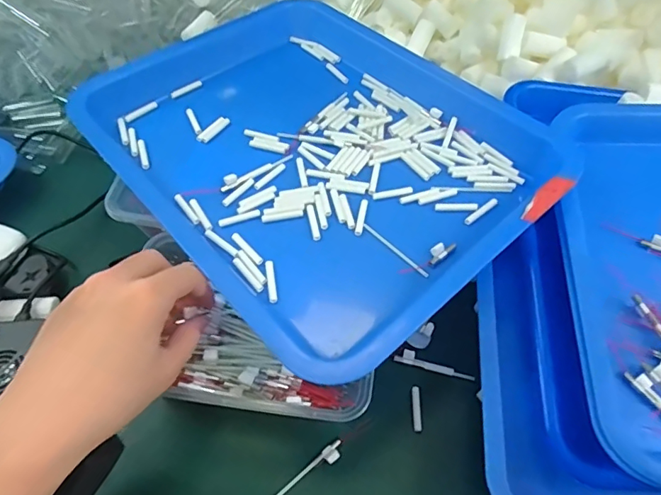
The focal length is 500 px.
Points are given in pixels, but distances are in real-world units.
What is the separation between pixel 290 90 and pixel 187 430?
292 mm

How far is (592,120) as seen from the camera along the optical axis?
1.311ft

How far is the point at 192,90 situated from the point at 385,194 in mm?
207

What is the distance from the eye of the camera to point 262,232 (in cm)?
35.4

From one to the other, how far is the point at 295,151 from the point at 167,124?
0.116m

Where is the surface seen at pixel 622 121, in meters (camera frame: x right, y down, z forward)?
(0.234, -0.101, 0.398)

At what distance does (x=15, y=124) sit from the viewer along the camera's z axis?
503 millimetres

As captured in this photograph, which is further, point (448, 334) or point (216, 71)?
point (216, 71)

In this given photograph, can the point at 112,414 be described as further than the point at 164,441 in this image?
No

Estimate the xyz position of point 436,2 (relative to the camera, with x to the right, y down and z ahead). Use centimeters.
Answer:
(11.0, -25.5, 51.7)

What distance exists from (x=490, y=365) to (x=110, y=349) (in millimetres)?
223

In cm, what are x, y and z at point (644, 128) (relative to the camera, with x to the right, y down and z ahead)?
(25.1, -9.5, 39.7)

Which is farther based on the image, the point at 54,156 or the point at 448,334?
the point at 54,156

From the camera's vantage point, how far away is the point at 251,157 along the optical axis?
0.396 meters

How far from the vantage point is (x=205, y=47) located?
0.461 metres

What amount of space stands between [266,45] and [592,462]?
432mm

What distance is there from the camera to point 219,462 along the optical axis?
0.336 m

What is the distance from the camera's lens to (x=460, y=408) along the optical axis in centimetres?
35.1

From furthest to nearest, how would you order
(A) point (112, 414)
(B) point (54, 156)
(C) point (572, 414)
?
(B) point (54, 156)
(C) point (572, 414)
(A) point (112, 414)

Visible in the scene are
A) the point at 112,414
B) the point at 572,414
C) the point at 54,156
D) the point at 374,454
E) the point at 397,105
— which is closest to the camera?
the point at 112,414

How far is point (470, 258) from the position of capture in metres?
0.312

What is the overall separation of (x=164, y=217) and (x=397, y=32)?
334 mm

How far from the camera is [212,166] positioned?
1.281 feet
